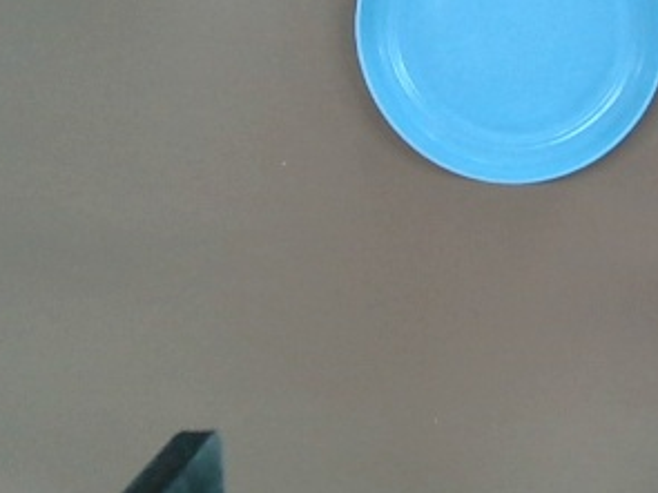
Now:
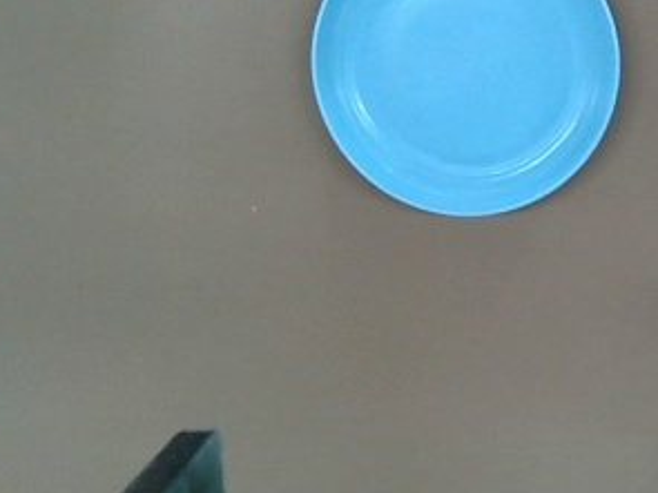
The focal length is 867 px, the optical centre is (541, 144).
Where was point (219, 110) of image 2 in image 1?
[255, 61]
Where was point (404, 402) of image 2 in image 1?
[423, 368]
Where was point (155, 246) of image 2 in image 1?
[179, 196]
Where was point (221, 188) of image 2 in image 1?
[252, 141]
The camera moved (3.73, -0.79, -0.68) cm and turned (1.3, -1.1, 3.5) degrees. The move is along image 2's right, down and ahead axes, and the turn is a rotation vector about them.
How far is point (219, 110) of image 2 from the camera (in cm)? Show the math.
In image 1: (255, 61)
Lens distortion: small
With the camera's turn undone = (255, 61) rotated by (-1.3, 1.1, -3.5) degrees = (270, 98)
Parallax in x = 270 − 219 = 51 px
Pixels from centre = 270 − 541 = -271 px
Depth = (focal length × move right − pixels from centre × move ahead) ÷ parallax = (867 × 3.73 − (-271) × (-0.68)) ÷ 51 = (3233.91 − 184.28) ÷ 51 = 3049.63 ÷ 51 = 59.8 cm
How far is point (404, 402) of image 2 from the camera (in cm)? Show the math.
In image 1: (423, 368)
Lens distortion: small
With the camera's turn undone = (423, 368) rotated by (-1.3, 1.1, -3.5) degrees = (454, 395)
Parallax in x = 454 − 404 = 50 px
Pixels from centre = 454 − 541 = -87 px
Depth = (focal length × move right − pixels from centre × move ahead) ÷ parallax = (867 × 3.73 − (-87) × (-0.68)) ÷ 50 = (3233.91 − 59.16) ÷ 50 = 3174.75 ÷ 50 = 63.5 cm
